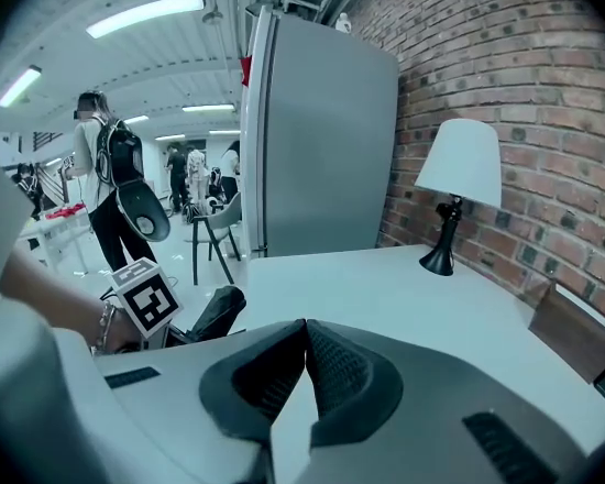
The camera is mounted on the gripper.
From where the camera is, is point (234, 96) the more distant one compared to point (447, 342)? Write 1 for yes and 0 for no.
1
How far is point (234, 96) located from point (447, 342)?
4.73 m
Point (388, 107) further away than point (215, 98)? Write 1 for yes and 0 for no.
0
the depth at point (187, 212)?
It's 2.75 m away.
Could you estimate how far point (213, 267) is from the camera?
It's 1.58 m away.
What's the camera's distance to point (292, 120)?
I'd say 0.43 m.
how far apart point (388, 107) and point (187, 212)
Just about 3.36 m.
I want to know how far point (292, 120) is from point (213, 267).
Best guess: 1.57 m.
